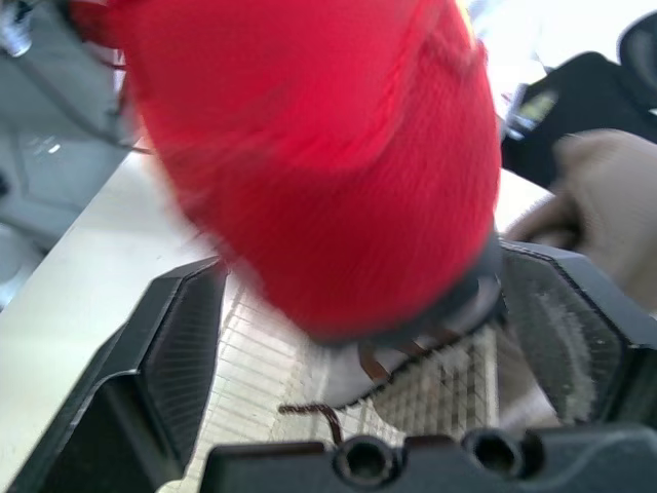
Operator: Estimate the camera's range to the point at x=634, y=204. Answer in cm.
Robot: The depth is 15.9 cm.
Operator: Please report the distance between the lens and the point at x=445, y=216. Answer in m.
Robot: Roughly 0.091 m.
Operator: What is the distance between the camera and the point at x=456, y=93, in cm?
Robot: Approximately 8.2 cm.
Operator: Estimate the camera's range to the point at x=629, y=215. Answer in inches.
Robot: 6.3 in, roughly.
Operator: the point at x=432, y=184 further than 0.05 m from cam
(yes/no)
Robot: yes
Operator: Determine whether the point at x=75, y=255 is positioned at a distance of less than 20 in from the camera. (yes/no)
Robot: yes
